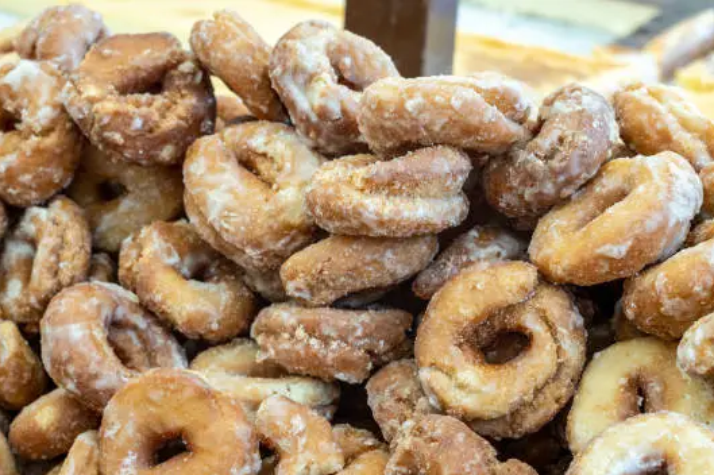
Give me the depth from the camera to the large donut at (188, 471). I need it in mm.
603 mm
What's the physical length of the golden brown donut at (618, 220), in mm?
73 mm
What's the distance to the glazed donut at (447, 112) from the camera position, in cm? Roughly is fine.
60 cm
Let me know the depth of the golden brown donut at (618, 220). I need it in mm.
590 mm
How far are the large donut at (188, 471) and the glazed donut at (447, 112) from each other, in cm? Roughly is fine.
18 cm
